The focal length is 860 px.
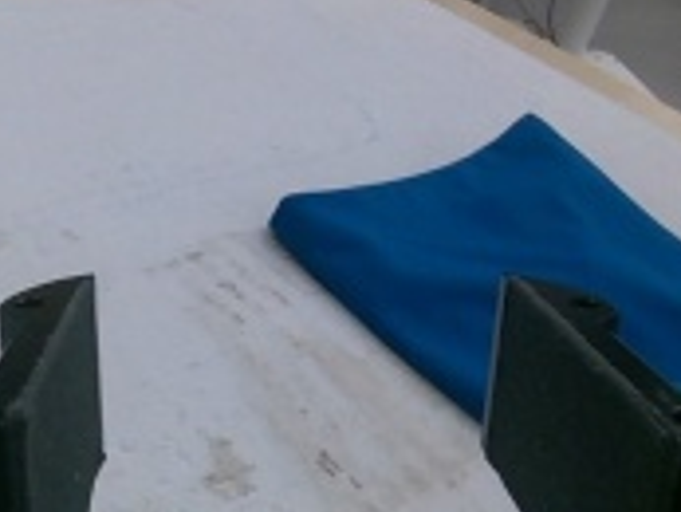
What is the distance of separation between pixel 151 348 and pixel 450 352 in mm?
106

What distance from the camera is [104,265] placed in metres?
0.29

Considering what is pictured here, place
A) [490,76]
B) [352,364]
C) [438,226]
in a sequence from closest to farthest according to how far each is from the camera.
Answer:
[352,364]
[438,226]
[490,76]

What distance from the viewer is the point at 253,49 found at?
490 mm

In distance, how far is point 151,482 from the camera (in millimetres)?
223

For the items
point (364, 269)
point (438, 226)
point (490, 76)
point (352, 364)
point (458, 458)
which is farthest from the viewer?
point (490, 76)

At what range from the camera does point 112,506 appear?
8.37 inches

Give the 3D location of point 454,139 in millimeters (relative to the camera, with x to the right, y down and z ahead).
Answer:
(57, -59, 465)

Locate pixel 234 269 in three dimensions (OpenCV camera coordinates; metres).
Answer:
(-0.040, 0.005, 0.314)

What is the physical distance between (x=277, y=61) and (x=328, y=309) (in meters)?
0.22

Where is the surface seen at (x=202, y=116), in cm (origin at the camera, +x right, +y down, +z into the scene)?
(-6.6, -6.6, 40.8)

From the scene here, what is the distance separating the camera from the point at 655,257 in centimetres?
39.7

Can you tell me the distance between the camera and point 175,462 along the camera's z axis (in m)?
0.23

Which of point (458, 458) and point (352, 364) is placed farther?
point (352, 364)

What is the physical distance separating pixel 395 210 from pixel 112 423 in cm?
16.6

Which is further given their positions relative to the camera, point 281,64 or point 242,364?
point 281,64

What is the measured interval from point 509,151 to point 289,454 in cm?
22.6

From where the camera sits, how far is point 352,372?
0.938ft

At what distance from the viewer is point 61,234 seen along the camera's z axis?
30.1 cm

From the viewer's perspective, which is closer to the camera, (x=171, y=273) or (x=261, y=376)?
(x=261, y=376)

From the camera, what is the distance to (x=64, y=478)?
0.277 feet

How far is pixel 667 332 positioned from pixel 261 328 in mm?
167

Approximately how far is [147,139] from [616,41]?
2999mm
